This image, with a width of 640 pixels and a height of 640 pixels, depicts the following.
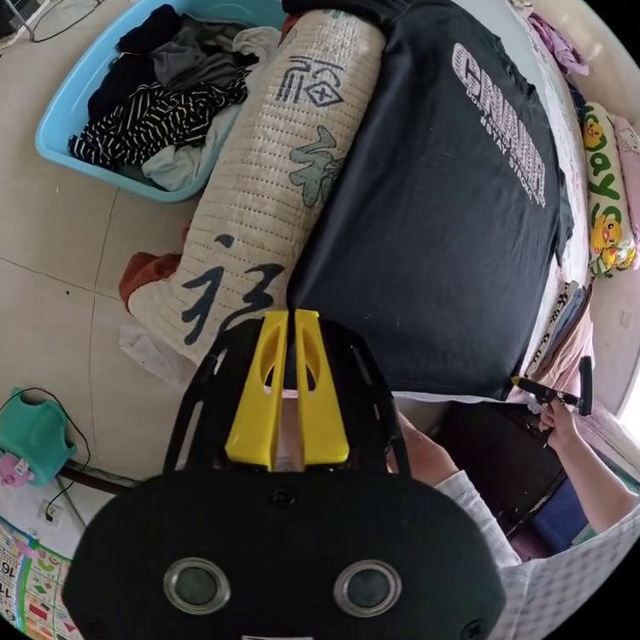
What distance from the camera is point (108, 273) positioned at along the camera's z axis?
0.532 metres

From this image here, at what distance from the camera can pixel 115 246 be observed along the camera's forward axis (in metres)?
0.522

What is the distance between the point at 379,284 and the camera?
0.242 m

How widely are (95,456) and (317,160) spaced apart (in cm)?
135.4

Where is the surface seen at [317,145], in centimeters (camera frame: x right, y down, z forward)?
(0.2, -16.3, 19.0)

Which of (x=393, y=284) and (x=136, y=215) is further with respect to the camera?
(x=136, y=215)

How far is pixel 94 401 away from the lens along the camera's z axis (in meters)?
0.615

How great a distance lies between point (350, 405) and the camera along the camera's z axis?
0.254 feet

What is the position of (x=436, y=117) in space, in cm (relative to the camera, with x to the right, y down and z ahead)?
(14.6, -23.1, 20.3)

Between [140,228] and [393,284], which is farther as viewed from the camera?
[140,228]

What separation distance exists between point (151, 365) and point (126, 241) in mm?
423

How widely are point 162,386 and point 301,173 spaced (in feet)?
2.811

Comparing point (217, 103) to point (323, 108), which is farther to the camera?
point (217, 103)

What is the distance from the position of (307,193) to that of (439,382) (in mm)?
308

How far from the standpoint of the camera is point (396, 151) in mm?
207

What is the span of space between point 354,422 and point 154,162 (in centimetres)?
59.4

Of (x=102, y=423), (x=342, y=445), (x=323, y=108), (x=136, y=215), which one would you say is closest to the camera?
(x=342, y=445)

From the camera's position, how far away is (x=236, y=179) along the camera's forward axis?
0.618 feet

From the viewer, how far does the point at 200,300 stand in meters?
0.202

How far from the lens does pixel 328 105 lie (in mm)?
181

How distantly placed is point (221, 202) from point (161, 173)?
0.374 m

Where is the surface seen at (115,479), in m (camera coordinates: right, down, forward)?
(-0.958, 0.811, 0.734)

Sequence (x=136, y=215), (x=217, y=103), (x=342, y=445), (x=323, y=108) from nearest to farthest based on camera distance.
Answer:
1. (x=342, y=445)
2. (x=323, y=108)
3. (x=217, y=103)
4. (x=136, y=215)
